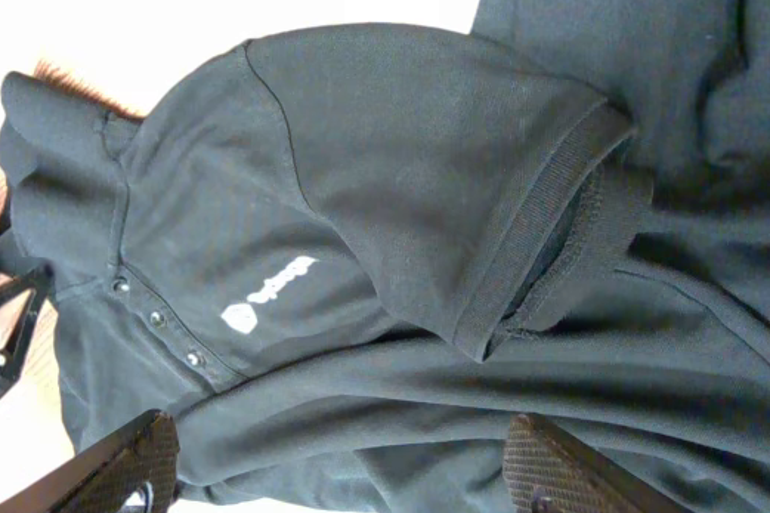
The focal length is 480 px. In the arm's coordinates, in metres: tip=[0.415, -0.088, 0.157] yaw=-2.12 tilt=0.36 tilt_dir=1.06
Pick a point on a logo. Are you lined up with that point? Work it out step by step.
Logo: at (271, 293)
Going straight down, the gripper lands at: (460, 201)
Error right in the picture ≈ -0.110 m
Error up in the picture ≈ -0.075 m
Picture right, in the arm's axes = (cos(yaw), sin(yaw)) = (cos(-2.12), sin(-2.12)) = (-0.522, -0.853)
Picture up, in the arm's axes = (-sin(yaw), cos(yaw)) = (0.853, -0.522)
Move = error right × picture right + error up × picture up = -0.110 × (-0.522, -0.853) + (-0.075) × (0.853, -0.522) = (-0.007, 0.133) m
Target = tip + move = (0.415, -0.088) + (-0.007, 0.133) = (0.408, 0.045) m
Length of the move = √((-0.007)² + 0.133²) = 0.133 m
Lined up (within 0.02 m)? 0.133 ≥ 0.02, so no
